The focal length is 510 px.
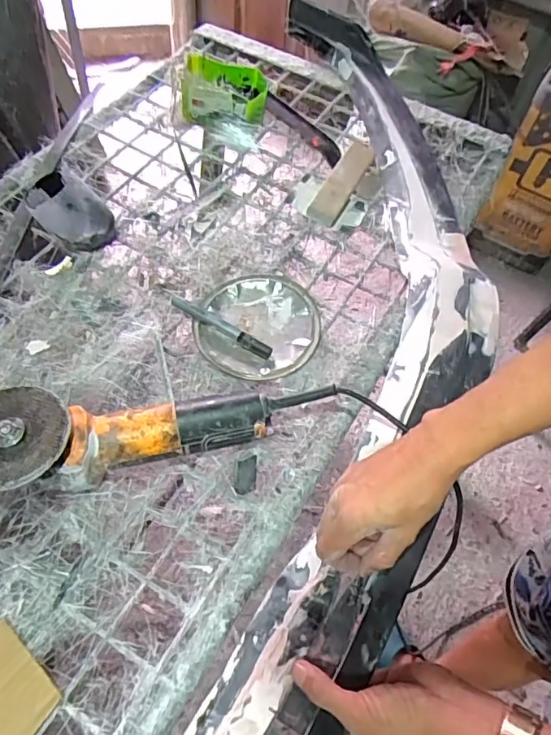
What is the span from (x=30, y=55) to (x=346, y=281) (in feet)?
2.445

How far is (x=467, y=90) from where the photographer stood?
1641mm

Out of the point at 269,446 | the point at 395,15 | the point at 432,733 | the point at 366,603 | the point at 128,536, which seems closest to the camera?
the point at 432,733

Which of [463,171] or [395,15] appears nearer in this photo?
[463,171]

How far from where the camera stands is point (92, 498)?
52.3 centimetres

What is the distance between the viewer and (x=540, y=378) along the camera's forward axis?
0.366m

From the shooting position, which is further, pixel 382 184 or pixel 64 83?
pixel 64 83

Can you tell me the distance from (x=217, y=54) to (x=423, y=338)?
0.730 m

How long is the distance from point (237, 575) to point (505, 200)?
1.648 m

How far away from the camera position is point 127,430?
1.619 feet

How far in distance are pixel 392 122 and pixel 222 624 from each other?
0.739m

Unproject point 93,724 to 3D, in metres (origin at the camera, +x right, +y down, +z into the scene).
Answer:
(-0.149, 0.292, 0.418)

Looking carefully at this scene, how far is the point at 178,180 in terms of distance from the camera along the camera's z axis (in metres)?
0.777

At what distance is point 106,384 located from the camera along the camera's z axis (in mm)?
591

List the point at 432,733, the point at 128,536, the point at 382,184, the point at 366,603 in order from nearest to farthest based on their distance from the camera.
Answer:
the point at 432,733
the point at 366,603
the point at 128,536
the point at 382,184

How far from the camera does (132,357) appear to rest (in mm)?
612

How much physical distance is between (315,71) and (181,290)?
0.535 metres

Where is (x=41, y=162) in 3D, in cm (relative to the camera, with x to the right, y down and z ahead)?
(-35.3, -31.0, 77.1)

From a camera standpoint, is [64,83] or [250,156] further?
[64,83]

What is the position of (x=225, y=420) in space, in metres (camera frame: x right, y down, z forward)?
(-0.050, 0.053, 0.509)

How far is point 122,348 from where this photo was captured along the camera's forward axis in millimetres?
619

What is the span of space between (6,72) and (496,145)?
0.840m

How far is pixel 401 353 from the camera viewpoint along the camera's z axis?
57.8cm
